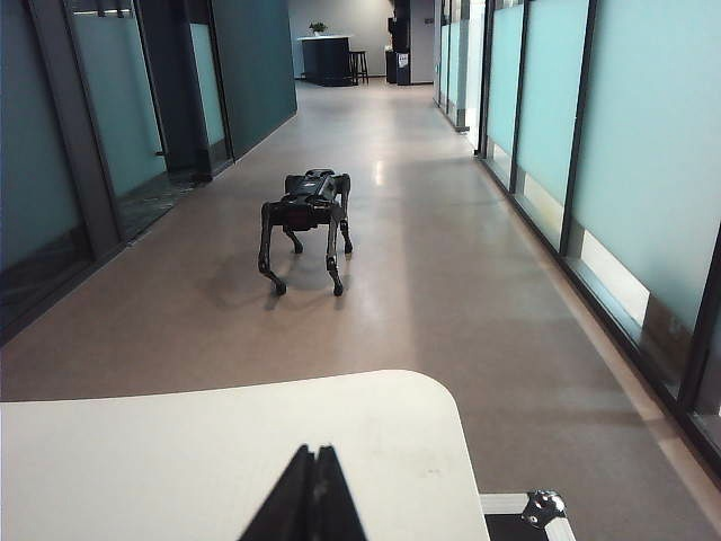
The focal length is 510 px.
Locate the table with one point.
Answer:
[168,451]

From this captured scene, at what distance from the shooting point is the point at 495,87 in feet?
12.86

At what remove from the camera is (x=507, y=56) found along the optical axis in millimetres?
3526

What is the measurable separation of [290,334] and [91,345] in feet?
2.44

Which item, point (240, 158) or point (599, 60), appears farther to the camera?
point (240, 158)

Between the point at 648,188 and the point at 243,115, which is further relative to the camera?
the point at 243,115

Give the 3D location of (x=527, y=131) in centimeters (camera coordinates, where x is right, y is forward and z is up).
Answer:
(96.4, 308.0, 82.4)

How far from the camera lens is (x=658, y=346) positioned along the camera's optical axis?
1631mm

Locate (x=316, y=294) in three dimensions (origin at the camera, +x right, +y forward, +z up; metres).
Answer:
(-0.225, 2.261, -0.115)

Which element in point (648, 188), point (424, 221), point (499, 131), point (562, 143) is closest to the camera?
point (648, 188)

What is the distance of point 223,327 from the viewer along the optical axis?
203.1 cm

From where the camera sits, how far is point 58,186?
94.96 inches

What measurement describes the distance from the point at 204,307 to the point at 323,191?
28.66 inches

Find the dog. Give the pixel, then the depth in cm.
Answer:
(306, 221), 220.0 cm

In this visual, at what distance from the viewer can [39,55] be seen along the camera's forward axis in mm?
2283

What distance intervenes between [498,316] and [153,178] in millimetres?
2561

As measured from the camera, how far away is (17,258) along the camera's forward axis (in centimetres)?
215.7

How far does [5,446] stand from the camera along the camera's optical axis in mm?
361

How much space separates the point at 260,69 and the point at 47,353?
444.9cm
